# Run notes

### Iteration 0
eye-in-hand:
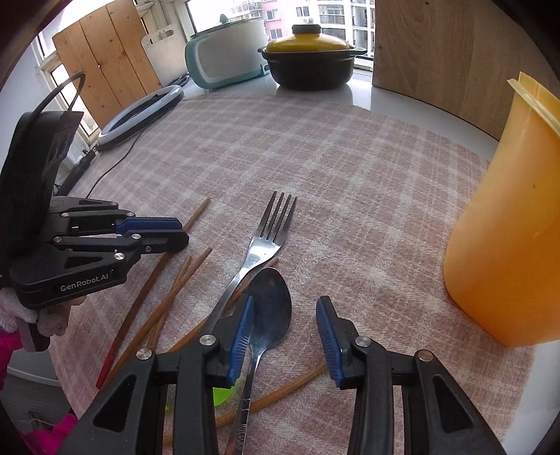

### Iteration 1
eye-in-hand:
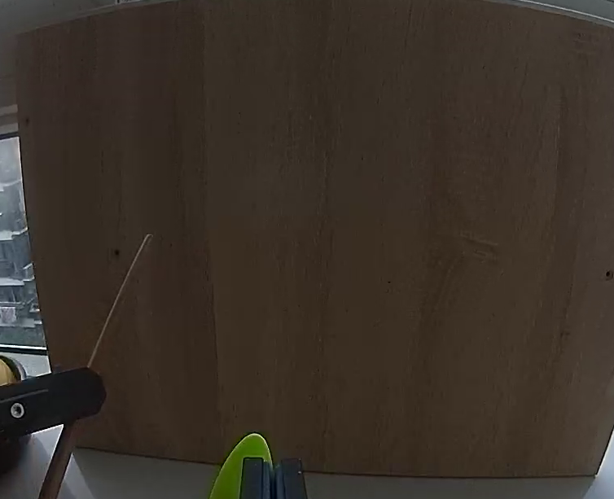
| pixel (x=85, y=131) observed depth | 14.9 inches |
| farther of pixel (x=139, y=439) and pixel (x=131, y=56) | pixel (x=139, y=439) |
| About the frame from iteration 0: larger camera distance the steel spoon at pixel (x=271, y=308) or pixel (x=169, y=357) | the steel spoon at pixel (x=271, y=308) |
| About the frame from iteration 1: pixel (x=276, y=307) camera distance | 15.8 inches |
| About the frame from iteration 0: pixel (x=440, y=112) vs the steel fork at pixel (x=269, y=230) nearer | the steel fork at pixel (x=269, y=230) |
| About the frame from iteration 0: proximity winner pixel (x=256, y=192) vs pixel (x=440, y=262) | pixel (x=440, y=262) |
